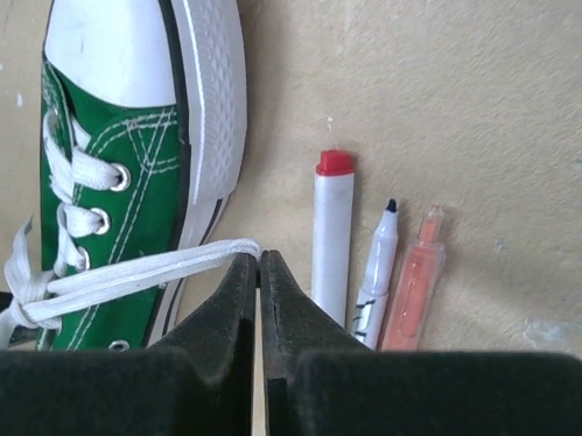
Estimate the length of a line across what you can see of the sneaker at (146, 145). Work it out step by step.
Physical span ≈ 7.7 cm
Edge pixels: (41, 125), (240, 163)
Span in pixels = √((240 − 41)² + (163 − 125)²) = 203 px
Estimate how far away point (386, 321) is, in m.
0.171
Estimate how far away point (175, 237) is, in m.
0.186
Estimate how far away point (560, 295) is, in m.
0.146
